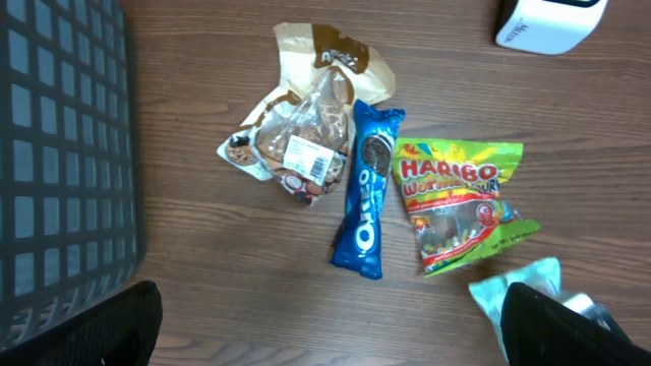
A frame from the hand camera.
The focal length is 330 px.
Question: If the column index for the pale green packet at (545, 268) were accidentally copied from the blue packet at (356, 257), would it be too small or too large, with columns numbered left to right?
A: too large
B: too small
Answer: B

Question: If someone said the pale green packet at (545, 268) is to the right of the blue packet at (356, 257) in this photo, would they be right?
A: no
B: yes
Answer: B

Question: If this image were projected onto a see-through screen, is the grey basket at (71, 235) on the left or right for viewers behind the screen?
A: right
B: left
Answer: A

